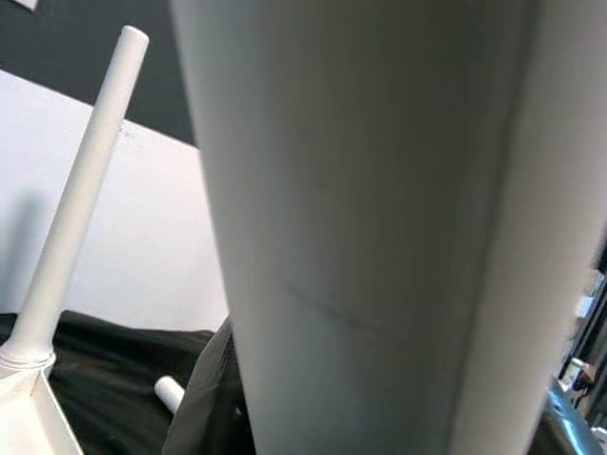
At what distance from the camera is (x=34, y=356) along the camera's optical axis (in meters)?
0.510

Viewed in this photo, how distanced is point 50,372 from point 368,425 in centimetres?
59.3

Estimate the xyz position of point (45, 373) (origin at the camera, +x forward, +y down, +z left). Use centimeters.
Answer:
(49.8, 19.0, 34.1)

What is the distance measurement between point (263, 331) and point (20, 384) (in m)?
0.557

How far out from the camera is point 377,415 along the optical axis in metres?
0.061

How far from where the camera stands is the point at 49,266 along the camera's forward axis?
1.725 ft

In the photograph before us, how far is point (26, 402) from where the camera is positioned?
0.451m

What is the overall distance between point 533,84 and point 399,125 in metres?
0.016

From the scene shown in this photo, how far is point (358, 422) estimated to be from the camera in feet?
0.203

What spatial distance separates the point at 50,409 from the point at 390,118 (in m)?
0.540

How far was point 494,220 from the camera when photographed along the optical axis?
0.170ft

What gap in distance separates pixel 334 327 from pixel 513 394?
1.21 inches

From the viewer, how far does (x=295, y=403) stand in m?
0.065

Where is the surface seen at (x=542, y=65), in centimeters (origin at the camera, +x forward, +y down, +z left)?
(4.6, -1.9, -2.8)

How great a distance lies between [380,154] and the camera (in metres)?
0.050

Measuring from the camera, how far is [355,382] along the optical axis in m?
0.060

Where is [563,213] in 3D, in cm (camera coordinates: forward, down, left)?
(5.5, -0.2, -3.6)

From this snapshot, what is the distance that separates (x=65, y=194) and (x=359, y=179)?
0.574 meters
